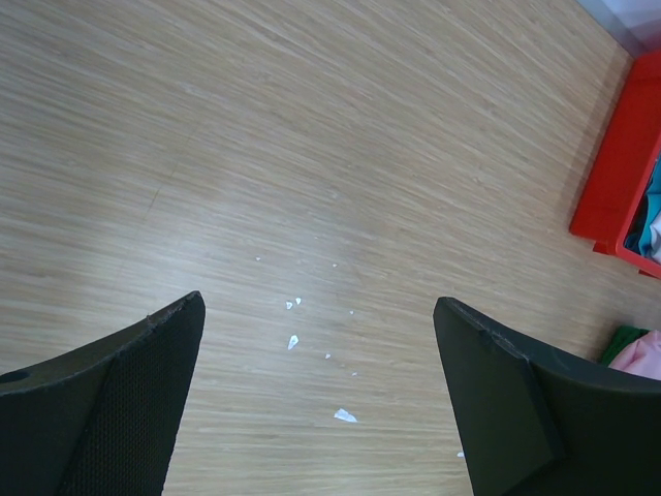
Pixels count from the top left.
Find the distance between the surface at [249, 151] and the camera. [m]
0.357 meters
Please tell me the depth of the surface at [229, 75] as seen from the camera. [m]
0.336 meters
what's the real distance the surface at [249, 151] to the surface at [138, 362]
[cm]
28.8 centimeters
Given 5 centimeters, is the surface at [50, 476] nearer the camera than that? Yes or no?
no
